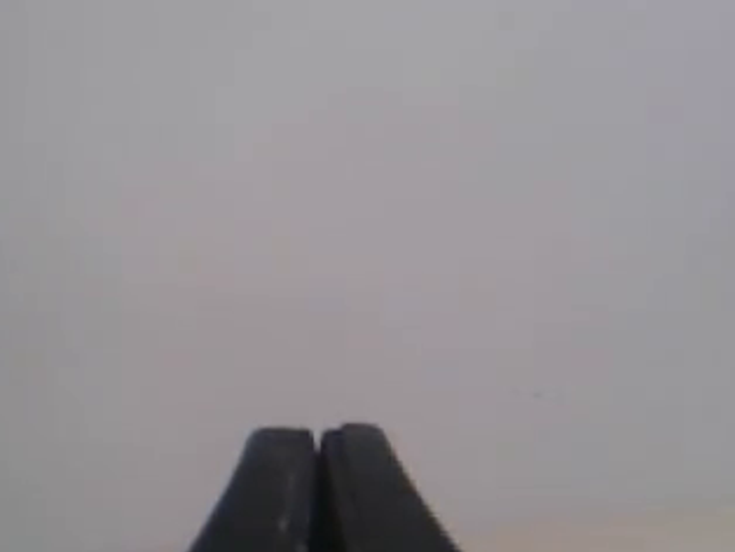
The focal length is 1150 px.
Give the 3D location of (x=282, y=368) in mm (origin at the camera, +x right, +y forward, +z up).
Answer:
(-51, 683, -54)

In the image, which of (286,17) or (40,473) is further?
(40,473)

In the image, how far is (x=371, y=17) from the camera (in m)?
0.621

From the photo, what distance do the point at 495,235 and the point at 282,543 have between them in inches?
22.77

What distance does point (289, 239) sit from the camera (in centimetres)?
65.9

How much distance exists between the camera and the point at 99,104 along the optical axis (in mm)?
632

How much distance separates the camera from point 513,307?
2.225 ft

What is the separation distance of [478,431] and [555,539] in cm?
7.6

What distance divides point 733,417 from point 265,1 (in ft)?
1.205

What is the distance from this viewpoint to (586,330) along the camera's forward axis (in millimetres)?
685

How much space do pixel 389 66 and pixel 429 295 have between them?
13.6 centimetres

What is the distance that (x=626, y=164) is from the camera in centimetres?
65.4

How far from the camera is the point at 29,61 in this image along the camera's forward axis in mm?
624

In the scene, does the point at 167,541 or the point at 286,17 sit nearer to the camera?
the point at 286,17

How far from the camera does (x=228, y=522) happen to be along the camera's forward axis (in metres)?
0.097

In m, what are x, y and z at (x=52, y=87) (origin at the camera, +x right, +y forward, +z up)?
(-0.175, 0.628, 0.105)

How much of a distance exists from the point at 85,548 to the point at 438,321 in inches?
10.21

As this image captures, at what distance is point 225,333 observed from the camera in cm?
67.5

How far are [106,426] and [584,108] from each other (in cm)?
33.5

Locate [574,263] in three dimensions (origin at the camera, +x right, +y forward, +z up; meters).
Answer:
(0.119, 0.671, 0.008)
